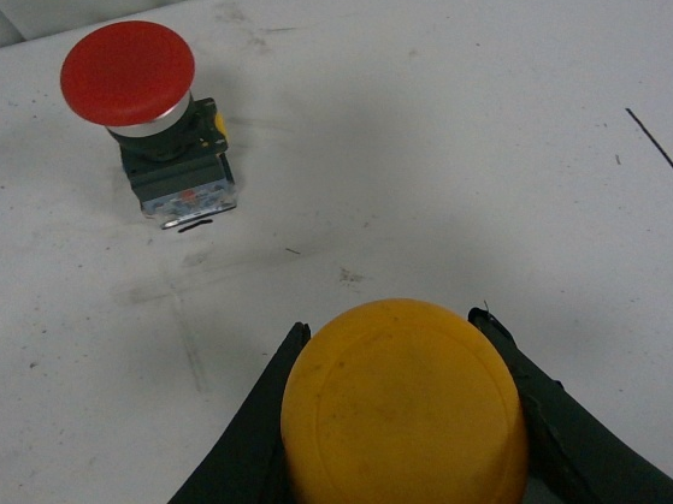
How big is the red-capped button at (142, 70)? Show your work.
True size ≈ 3.7 cm
Opposite edges: (62, 82), (193, 64)
Size in pixels = √((193 − 62)² + (82 − 64)²) = 132 px
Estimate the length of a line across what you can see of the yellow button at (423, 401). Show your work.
True size ≈ 3.5 cm
Opposite edges: (283, 401), (518, 401)
Size in pixels = 518 − 283 = 235 px
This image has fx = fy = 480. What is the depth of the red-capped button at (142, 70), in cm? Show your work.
Depth = focal length × true size ÷ size in pixels = 480 × 3.7 ÷ 132 = 13.5 cm
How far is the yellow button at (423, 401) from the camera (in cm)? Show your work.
Depth = focal length × true size ÷ size in pixels = 480 × 3.5 ÷ 235 = 7.1 cm
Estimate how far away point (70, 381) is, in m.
0.171
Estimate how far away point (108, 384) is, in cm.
17.1
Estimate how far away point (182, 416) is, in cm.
16.6
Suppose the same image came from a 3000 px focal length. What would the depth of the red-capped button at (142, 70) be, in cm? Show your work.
Depth = focal length × true size ÷ size in pixels = 3000 × 3.7 ÷ 132 = 84.1 cm
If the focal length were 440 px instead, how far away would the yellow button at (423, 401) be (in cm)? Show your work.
Depth = focal length × true size ÷ size in pixels = 440 × 3.5 ÷ 235 = 6.6 cm
